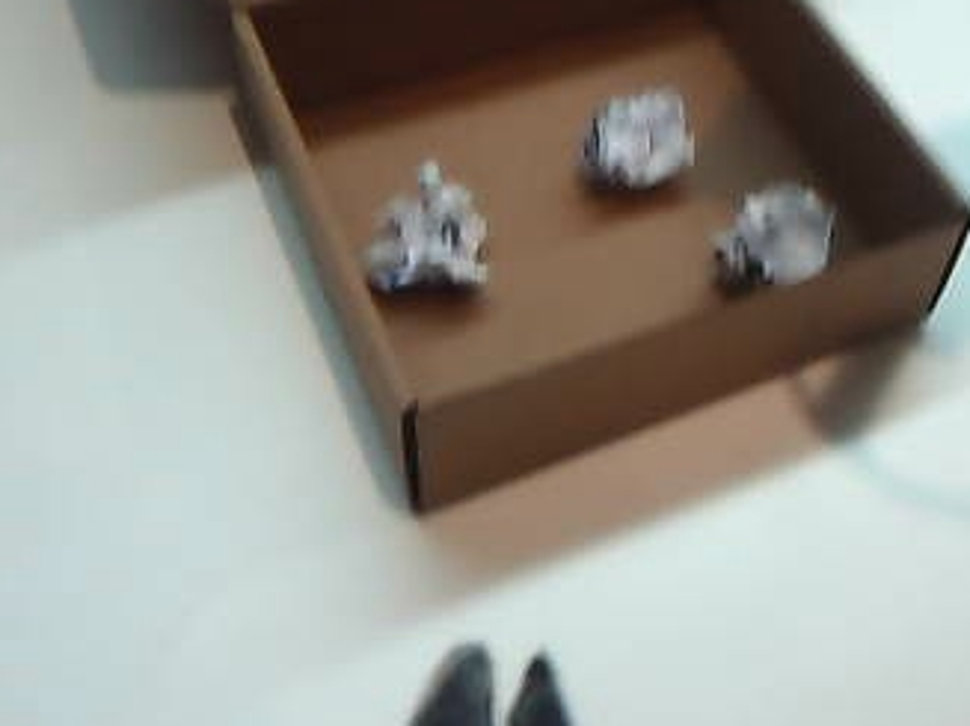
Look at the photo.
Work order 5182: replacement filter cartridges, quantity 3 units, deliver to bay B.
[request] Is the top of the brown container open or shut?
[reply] It is open at the top.
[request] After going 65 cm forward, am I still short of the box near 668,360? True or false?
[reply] False
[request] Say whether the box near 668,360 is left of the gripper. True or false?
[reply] False
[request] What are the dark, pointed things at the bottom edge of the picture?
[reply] They look like the tips of the gripper's jaws.
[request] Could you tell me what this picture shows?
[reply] A slightly blurry view looks down at a brown, open box holding crumpled silvery-white wads on a pale surface, with dark gripper tips at the bottom edge.
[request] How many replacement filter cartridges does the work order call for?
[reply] The work order calls for 3 units.
